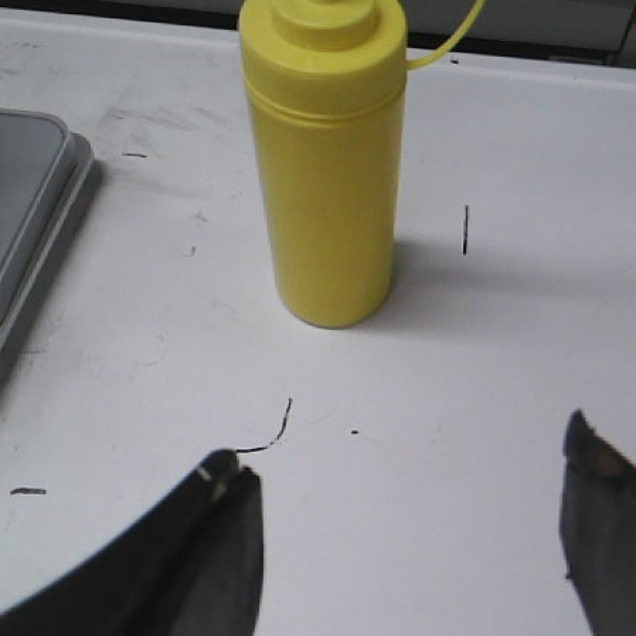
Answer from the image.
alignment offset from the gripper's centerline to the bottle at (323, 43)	3 cm to the left / 7 cm up
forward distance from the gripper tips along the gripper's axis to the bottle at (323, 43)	15 cm
